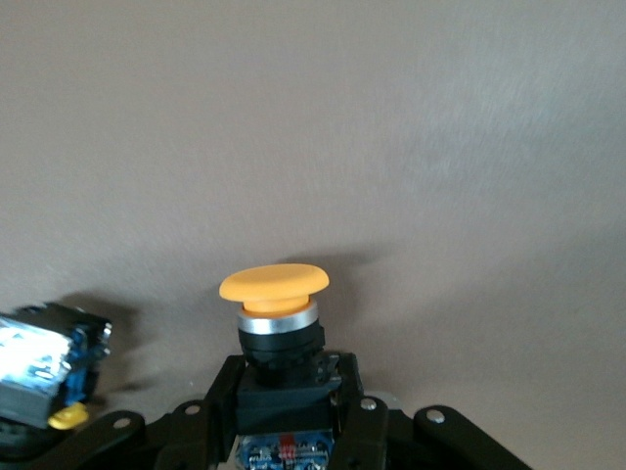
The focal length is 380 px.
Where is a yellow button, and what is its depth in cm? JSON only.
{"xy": [272, 291], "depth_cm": 12.9}
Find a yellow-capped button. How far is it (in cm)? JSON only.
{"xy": [74, 415], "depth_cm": 15.0}
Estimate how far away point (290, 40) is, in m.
0.160
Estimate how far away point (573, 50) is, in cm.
15.2
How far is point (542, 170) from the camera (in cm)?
15.5
